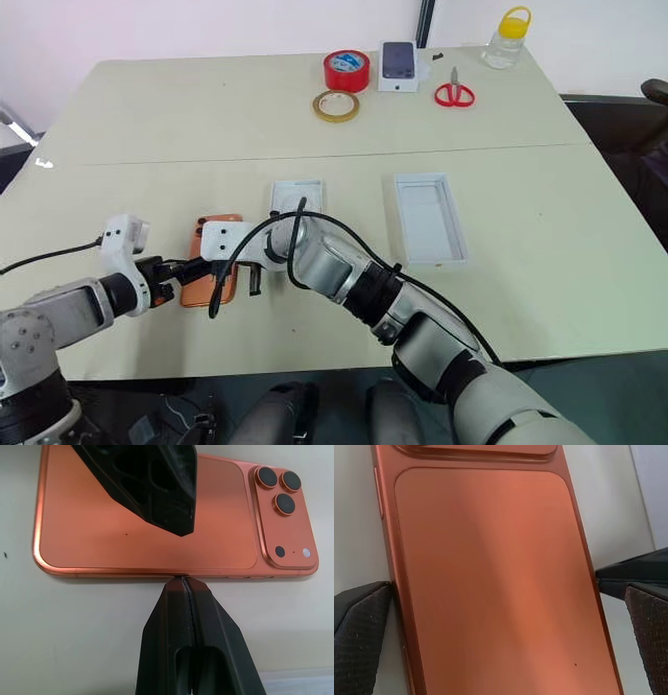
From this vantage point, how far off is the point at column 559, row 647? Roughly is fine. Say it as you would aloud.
eleven centimetres
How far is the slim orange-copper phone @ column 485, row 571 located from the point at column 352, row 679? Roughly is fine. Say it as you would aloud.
five centimetres
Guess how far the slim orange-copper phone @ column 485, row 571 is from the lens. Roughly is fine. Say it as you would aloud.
ten centimetres
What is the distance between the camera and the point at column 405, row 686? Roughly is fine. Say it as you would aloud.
nine centimetres
